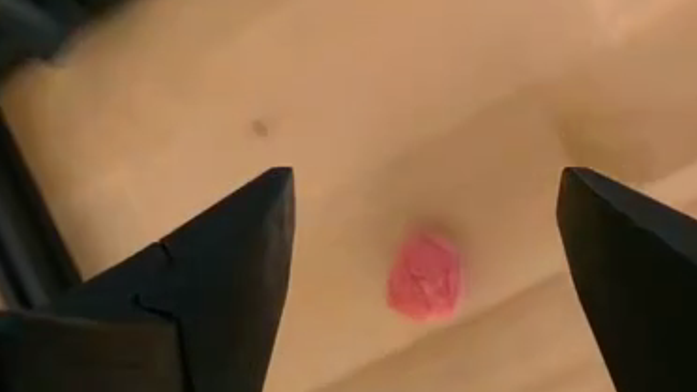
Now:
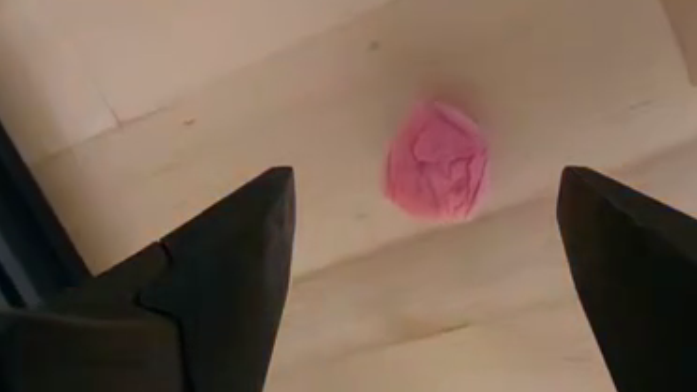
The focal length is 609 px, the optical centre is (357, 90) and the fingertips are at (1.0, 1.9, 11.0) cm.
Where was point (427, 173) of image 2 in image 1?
[419, 283]
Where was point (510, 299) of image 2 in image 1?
[497, 389]
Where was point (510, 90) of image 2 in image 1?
[475, 219]
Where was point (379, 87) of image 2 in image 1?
[379, 224]
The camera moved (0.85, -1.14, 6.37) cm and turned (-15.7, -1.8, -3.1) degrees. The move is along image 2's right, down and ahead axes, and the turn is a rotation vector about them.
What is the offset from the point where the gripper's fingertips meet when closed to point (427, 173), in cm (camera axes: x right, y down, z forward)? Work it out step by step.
In image 1: (419, 283)
Lens distortion: small
With the camera's turn undone = (419, 283) rotated by (15.7, 1.8, 3.1) degrees = (429, 114)
Parallax in y = 114 - 173 = -59 px
Pixels from centre = 114 - 90 = 24 px
Depth = (focal length · move down - pixels from centre · move ahead) / parallax = (609 · (-1.14) - 24 · 6.37) / (-59) = (-694.26 - 152.88) / (-59) = -847.14 / (-59) = 14.4 cm
Right of the camera = (x - centre x) · depth / focal length = (427 - 357) · 14.4 / 609 = 1.7 cm
Down from the camera = (y - centre y) · depth / focal length = (173 - 90) · 14.4 / 609 = 2.0 cm
From the fingertips = (right, down, depth) - fingertips = (1.7, 2.0, 14.4) - (1.0, 1.9, 11.0) = (0.7, 0.1, 3.4) cm
Would the fingertips close on that exact spot? no
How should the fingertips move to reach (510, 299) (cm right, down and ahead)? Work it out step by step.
In image 1: (497, 389)
Lens distortion: small
With the camera's turn undone = (497, 389) rotated by (15.7, 1.8, 3.1) degrees = (493, 210)
Parallax in y = 210 - 299 = -89 px
Pixels from centre = 210 - 90 = 120 px
Depth = (focal length · move down - pixels from centre · move ahead) / parallax = (609 · (-1.14) - 120 · 6.37) / (-89) = (-694.26 - 764.4) / (-89) = -1458.66 / (-89) = 16.4 cm
Right of the camera = (x - centre x) · depth / focal length = (510 - 357) · 16.4 / 609 = 4.1 cm
Down from the camera = (y - centre y) · depth / focal length = (299 - 90) · 16.4 / 609 = 5.6 cm
From the fingertips = (right, down, depth) - fingertips = (4.1, 5.6, 16.4) - (1.0, 1.9, 11.0) = (3.1, 3.7, 5.4) cm
Would the fingertips close on that exact spot? no
